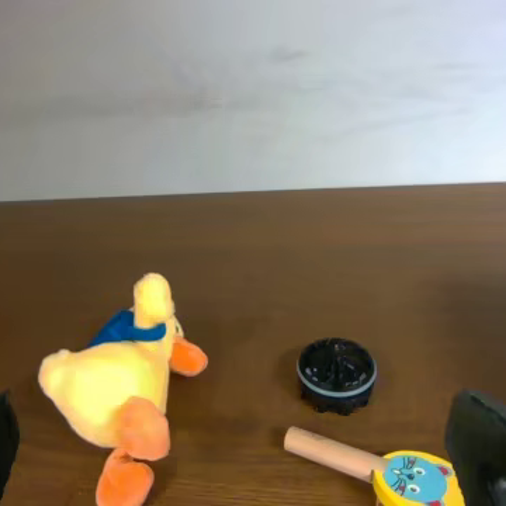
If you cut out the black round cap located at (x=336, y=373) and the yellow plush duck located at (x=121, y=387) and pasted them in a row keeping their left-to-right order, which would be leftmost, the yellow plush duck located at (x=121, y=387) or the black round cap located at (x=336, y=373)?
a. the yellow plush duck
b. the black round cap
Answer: a.
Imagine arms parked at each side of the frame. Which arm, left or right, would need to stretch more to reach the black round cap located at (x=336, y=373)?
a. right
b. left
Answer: b.
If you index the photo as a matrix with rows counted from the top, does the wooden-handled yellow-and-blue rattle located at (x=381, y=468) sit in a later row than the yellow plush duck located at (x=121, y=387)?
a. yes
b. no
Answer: a.
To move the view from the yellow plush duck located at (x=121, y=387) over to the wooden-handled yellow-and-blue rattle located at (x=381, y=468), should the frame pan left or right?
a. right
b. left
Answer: a.
